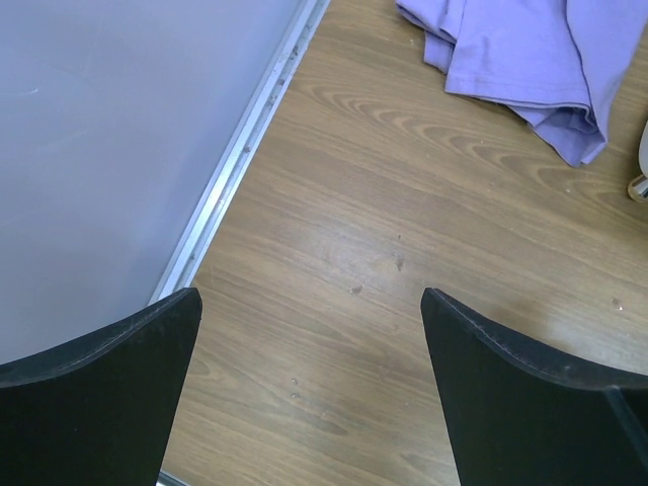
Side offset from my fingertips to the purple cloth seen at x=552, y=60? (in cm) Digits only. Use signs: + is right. +20.7
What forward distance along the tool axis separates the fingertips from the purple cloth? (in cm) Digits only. 27.0
